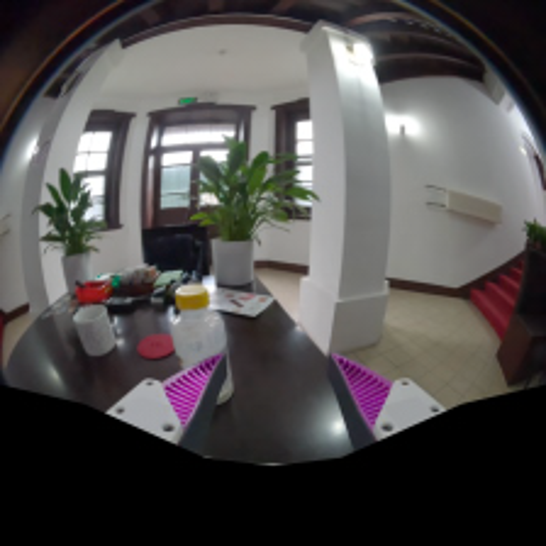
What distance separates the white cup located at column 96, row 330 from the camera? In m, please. About 0.293 meters from the camera.
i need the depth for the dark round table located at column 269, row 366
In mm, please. The depth is 346 millimeters.
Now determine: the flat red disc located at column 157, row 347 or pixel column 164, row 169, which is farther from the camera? Pixel column 164, row 169 is deeper.
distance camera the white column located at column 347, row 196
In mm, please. About 1152 millimeters from the camera.
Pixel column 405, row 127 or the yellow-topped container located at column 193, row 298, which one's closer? The yellow-topped container located at column 193, row 298 is nearer the lens.
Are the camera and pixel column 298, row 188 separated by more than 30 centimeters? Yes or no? Yes
